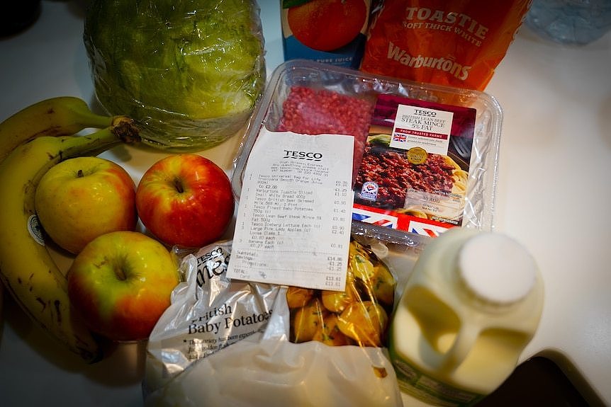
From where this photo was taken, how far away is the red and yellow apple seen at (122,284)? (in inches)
Approximately 14.3 in.
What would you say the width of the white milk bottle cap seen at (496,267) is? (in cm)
Best guess: 4.1 cm.
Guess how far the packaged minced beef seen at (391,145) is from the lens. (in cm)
44.6 cm, roughly.
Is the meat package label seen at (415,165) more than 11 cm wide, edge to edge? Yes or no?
No
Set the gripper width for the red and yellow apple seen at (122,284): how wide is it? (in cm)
7.1 cm, roughly.
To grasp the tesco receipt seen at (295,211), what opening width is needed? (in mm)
Something like 78 mm.
